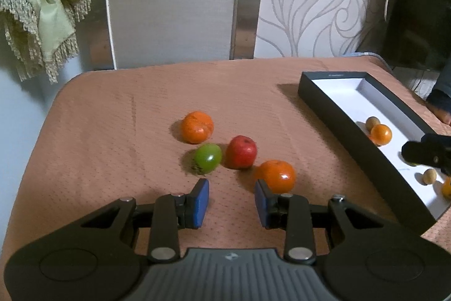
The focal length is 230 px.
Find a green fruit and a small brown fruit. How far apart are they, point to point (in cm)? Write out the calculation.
Green fruit: at (207, 157), depth ≈ 23.1 cm
Small brown fruit: at (429, 176), depth ≈ 23.6 cm
Difference in the image plane ≈ 30.6 cm
Depth difference = 23.6 − 23.1 = 0.5 cm
Straight-line distance = √(difference in the image plane² + depth difference²) = √(30.6² + 0.5²) = 30.6 cm
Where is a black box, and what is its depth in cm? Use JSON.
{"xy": [341, 118], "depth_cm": 28.9}
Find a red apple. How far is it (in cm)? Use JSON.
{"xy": [241, 152], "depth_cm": 23.8}
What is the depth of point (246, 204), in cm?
21.8
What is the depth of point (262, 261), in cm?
5.6
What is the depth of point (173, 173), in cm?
23.9
